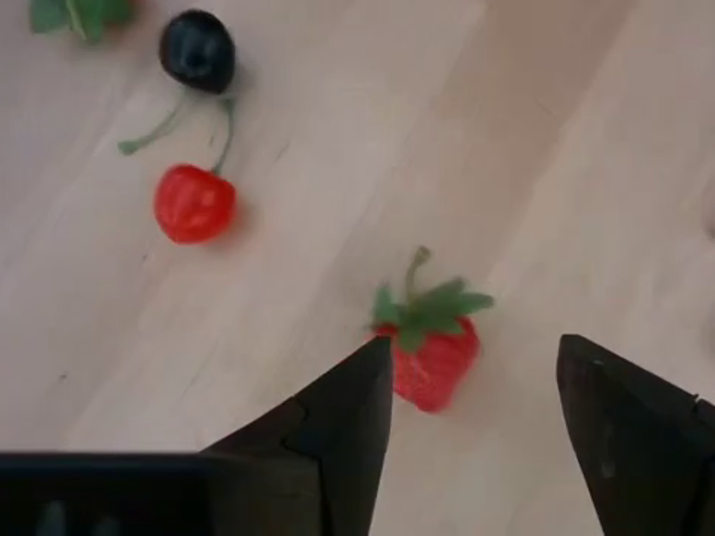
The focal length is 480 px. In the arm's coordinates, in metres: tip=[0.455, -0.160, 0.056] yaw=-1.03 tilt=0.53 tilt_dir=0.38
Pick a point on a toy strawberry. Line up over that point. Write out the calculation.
Toy strawberry: at (429, 350)
Going straight down, the gripper lands at: (448, 357)
Gap right in the image ≈ -0.006 m
Gap up in the image ≈ 0.002 m
Image right, in the arm's axes = (cos(yaw), sin(yaw)) = (cos(-1.03), sin(-1.03)) = (0.515, -0.857)
Image up, in the arm's axes = (-sin(yaw), cos(yaw)) = (0.857, 0.515)
Move = gap right × image right + gap up × image up = -0.006 × (0.515, -0.857) + 0.002 × (0.857, 0.515) = (-0.001, 0.006) m
Target = tip + move = (0.455, -0.160) + (-0.001, 0.006) = (0.454, -0.154) m
Distance to move = √((-0.001)² + 0.006²) = 0.006 m
Lined up before moving (within 0.02 m)? 0.006 < 0.02, so yes
